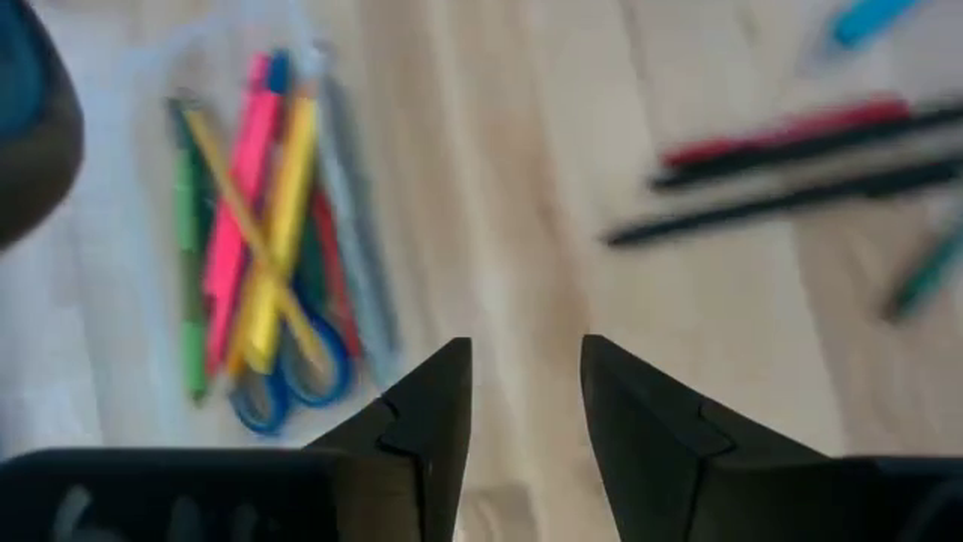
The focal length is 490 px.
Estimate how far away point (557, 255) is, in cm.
22.4
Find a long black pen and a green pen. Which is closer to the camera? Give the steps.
Long black pen: pixel (914, 178), depth ~ 18.3 cm
Green pen: pixel (188, 182), depth ~ 26.8 cm
Depths: 18.3 < 26.8
Closer: long black pen
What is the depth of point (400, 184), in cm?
24.5
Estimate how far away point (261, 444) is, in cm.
26.6
